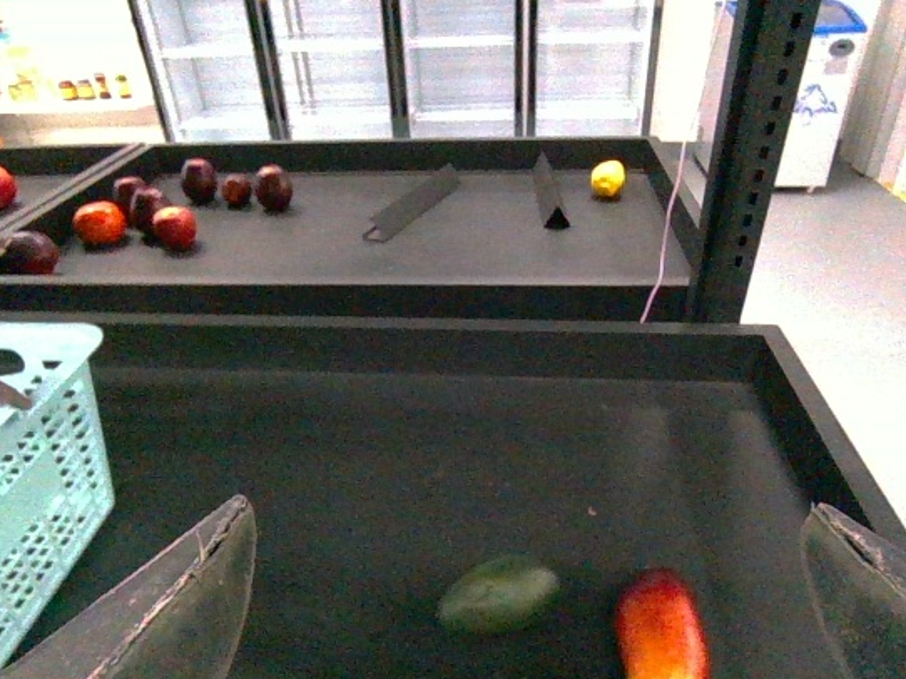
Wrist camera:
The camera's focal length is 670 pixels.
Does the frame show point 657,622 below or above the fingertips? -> Point 657,622 appears below the fingertips in the frame.
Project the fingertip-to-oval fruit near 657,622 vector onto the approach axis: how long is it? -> That'd be 24.6 cm.
